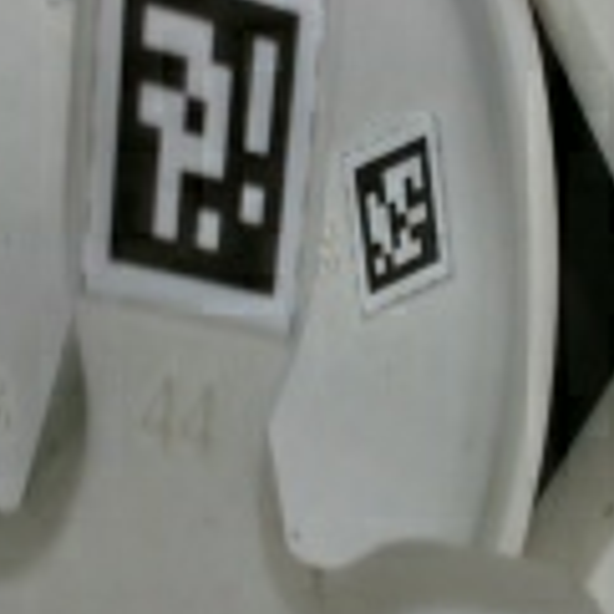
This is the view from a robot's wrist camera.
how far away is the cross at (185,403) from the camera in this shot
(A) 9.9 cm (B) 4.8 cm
A
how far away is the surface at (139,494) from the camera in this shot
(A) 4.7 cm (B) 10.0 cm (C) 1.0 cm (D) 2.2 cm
B
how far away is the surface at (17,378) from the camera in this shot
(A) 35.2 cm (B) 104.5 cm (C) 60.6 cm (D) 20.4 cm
D
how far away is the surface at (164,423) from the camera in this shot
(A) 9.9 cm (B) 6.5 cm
A
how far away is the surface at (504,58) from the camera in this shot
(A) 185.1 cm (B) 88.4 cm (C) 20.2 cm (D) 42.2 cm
C
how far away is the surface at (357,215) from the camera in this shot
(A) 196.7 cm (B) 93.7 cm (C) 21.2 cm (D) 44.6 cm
C
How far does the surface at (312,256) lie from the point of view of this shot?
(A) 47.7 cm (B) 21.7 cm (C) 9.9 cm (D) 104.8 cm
C
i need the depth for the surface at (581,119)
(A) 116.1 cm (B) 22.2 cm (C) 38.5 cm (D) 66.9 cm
B
